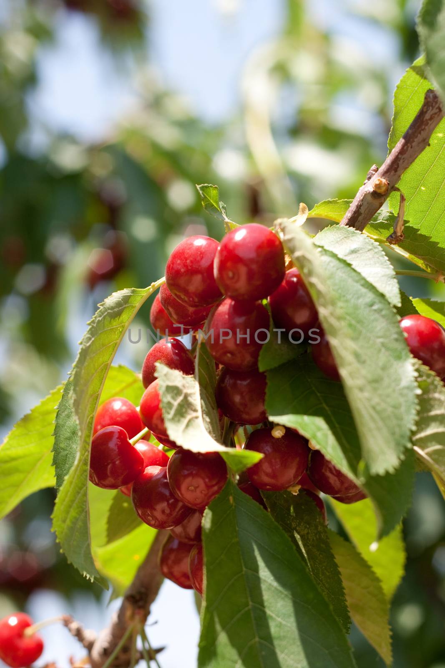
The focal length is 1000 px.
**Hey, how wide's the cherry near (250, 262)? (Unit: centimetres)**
around 2.3 cm

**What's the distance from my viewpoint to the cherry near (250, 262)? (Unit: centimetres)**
around 28.9 cm

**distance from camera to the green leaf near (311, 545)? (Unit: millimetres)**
around 317 mm

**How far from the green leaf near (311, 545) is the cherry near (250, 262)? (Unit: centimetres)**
around 9.4 cm

